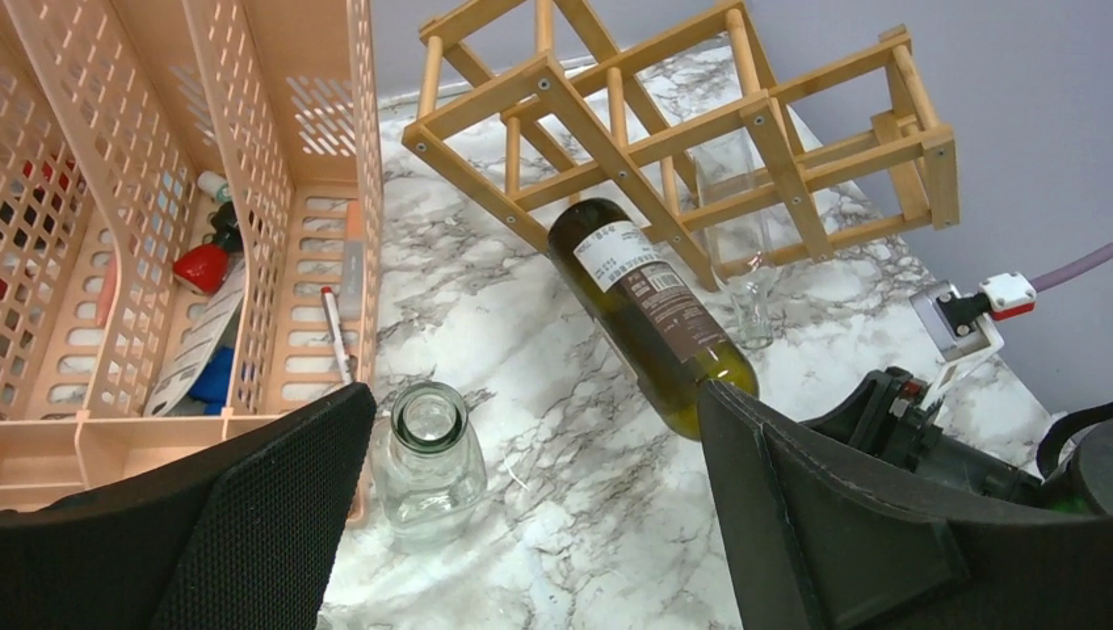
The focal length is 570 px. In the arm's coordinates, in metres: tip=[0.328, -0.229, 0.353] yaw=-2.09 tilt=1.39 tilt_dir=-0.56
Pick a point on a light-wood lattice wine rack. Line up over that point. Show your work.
Light-wood lattice wine rack: pixel (906, 145)
Spot straight below the gripper: (449, 556)
Offset right in the image ≈ 0.301 m
Offset up in the image ≈ 0.267 m
Image right, in the arm's axes = (cos(yaw), sin(yaw)) = (cos(-2.09), sin(-2.09)) = (-0.496, -0.868)
Image up, in the arm's axes = (-sin(yaw), cos(yaw)) = (0.868, -0.496)
Move = offset right × image right + offset up × image up = 0.301 × (-0.496, -0.868) + 0.267 × (0.868, -0.496) = (0.082, -0.394) m
New position = tip + move = (0.328, -0.229) + (0.082, -0.394) = (0.410, -0.623) m
Distance to move = √(0.082² + (-0.394)²) = 0.402 m
Already lined up (within 0.02 m)? 0.402 ≥ 0.02, so no
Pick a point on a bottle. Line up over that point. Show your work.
Bottle: pixel (670, 341)
Spot straight below the gripper: (449, 556)
Offset right in the image ≈ 0.129 m
Offset up in the image ≈ 0.122 m
Image right, in the arm's axes = (cos(yaw), sin(yaw)) = (cos(-2.09), sin(-2.09)) = (-0.496, -0.868)
Image up, in the arm's axes = (-sin(yaw), cos(yaw)) = (0.868, -0.496)
Move = offset right × image right + offset up × image up = 0.129 × (-0.496, -0.868) + 0.122 × (0.868, -0.496) = (0.042, -0.172) m
New position = tip + move = (0.328, -0.229) + (0.042, -0.172) = (0.370, -0.401) m
Distance to move = √(0.042² + (-0.172)²) = 0.177 m
Already lined up (within 0.02 m)? 0.177 ≥ 0.02, so no
